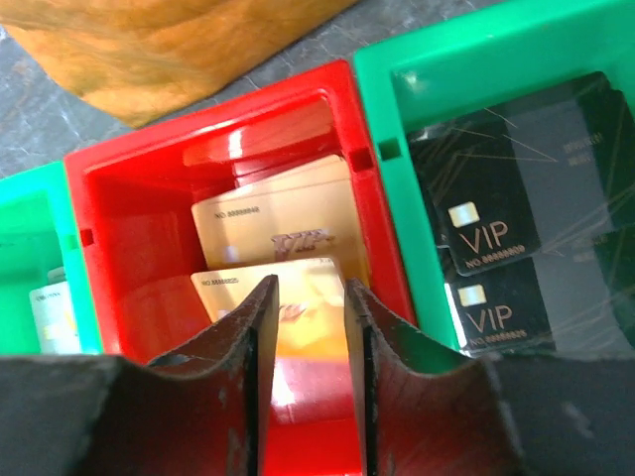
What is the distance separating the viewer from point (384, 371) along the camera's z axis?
3.02 inches

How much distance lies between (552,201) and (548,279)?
37 millimetres

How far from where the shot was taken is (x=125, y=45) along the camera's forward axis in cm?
17.4

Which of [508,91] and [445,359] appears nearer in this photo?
[445,359]

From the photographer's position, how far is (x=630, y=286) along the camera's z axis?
17.4 centimetres

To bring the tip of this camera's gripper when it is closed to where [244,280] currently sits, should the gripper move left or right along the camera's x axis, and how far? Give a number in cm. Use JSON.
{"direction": "left", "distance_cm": 3.3}

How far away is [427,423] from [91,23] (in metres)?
0.190

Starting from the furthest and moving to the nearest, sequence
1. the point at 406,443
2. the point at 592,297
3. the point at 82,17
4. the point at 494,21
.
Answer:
the point at 592,297 → the point at 82,17 → the point at 494,21 → the point at 406,443

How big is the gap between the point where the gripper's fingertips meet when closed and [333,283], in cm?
3.2

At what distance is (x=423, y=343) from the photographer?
0.084m

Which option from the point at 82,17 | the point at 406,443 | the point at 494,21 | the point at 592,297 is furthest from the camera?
the point at 592,297

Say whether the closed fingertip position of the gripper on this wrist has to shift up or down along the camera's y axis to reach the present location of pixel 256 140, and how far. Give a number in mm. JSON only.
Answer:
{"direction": "up", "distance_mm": 58}

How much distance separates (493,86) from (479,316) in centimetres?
10.3

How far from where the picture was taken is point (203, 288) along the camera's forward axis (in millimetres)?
197

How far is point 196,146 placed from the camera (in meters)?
0.152

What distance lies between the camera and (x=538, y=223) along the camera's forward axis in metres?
0.169

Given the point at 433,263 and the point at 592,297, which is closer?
the point at 433,263

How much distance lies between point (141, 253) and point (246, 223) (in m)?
0.054

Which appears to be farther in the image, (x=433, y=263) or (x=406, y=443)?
(x=433, y=263)

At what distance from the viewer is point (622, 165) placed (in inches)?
6.32

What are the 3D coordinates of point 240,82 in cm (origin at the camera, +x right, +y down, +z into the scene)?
(-4.3, -8.9, 22.1)

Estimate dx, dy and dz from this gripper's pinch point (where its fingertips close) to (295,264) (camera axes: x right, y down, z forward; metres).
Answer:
(-0.007, -0.006, 0.031)

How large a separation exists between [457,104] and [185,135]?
0.112 meters

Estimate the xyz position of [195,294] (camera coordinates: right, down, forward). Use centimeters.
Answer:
(-6.3, 2.8, 20.3)

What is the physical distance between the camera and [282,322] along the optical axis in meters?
0.190

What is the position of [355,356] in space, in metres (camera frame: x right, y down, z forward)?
(0.013, 0.038, 0.125)

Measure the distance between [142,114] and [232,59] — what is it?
71mm
